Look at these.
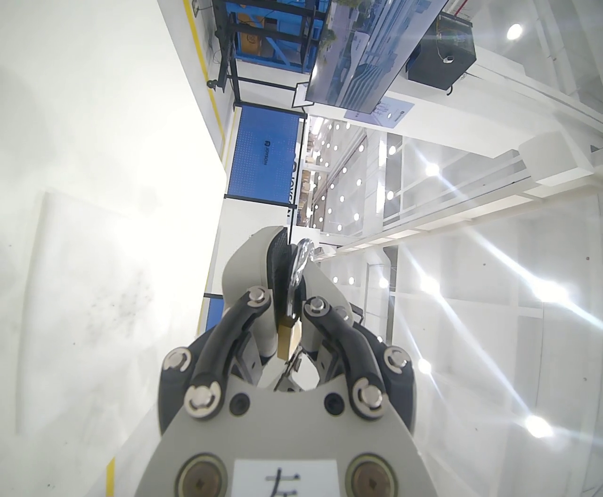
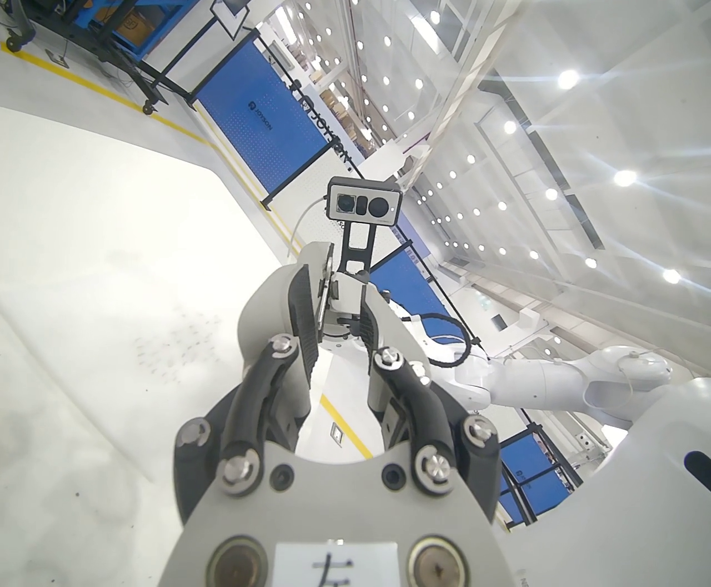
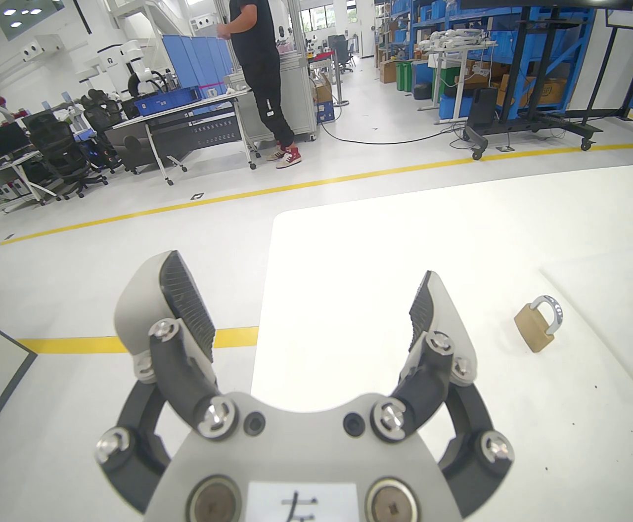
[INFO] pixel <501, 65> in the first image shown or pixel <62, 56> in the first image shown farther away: pixel <501, 65> in the first image shown
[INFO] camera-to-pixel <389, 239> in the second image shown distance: 10 feet
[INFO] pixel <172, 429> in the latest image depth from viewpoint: 3 feet
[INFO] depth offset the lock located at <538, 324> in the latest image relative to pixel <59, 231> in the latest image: -7 feet
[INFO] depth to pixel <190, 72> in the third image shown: 15 feet
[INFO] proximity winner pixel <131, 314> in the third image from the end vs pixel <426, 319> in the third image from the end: pixel <131, 314> in the third image from the end
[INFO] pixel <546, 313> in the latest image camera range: 1 foot
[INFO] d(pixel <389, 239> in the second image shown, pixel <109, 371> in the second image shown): 10 feet
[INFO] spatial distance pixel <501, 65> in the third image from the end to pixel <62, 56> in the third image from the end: 16 feet
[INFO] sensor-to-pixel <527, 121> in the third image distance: 6 feet
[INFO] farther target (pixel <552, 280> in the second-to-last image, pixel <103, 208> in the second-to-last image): pixel <552, 280> in the second-to-last image
